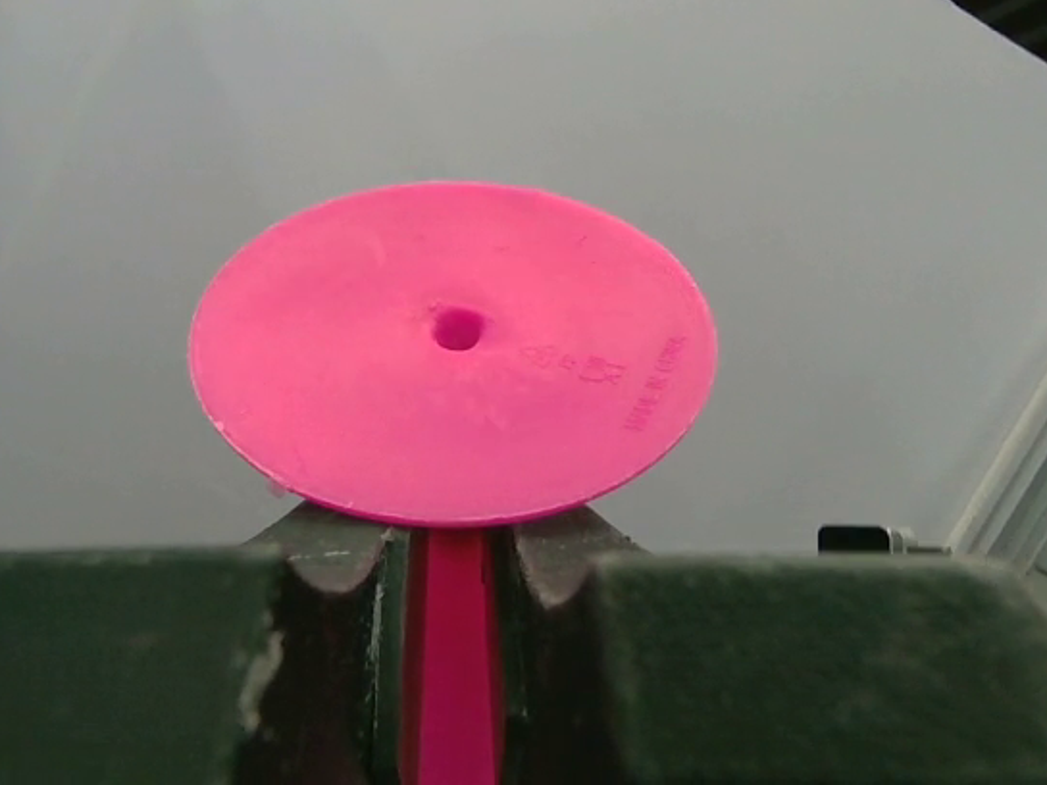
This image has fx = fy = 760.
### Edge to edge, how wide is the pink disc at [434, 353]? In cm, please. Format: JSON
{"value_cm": 7.3}

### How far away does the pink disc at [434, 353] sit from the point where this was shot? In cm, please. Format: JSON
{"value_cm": 10.6}

